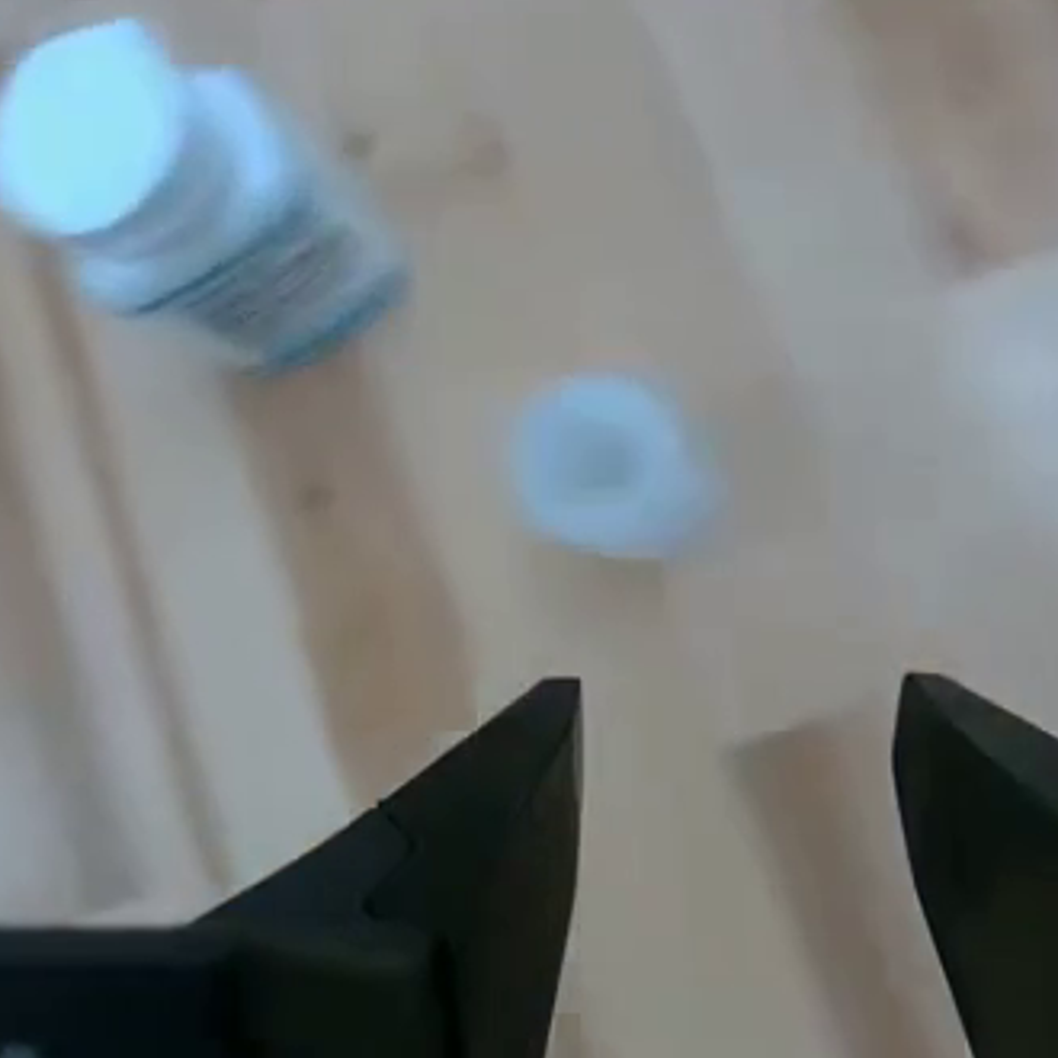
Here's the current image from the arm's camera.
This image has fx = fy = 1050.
The span of the small translucent white plastic bottle at (216, 229) along its longest direction is 8.8 centimeters.
For the small translucent white plastic bottle at (216, 229), the width is 5.3 centimeters.
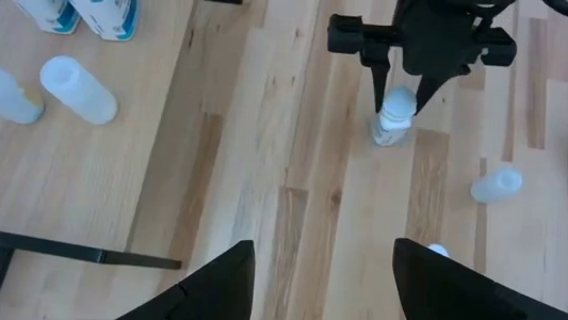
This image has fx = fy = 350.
For the white bottle at (67, 80), the width is 3.1 centimeters.
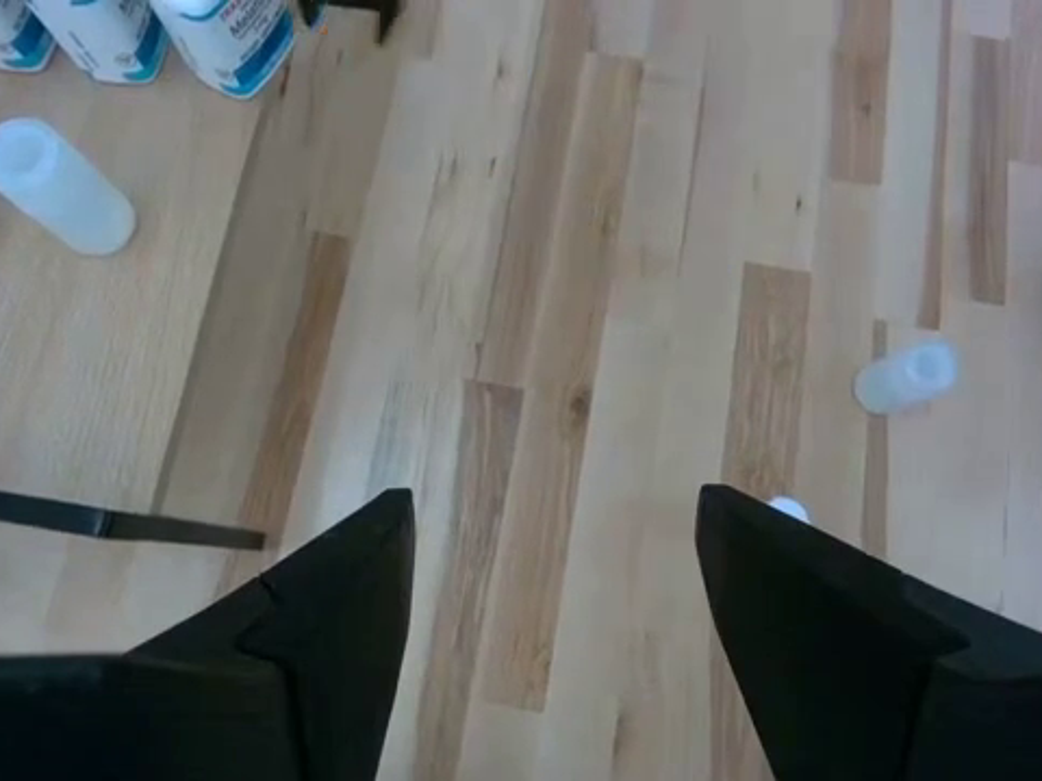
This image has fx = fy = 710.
For the small white-capped medicine bottle at (910, 376), the width is 3.2 centimeters.
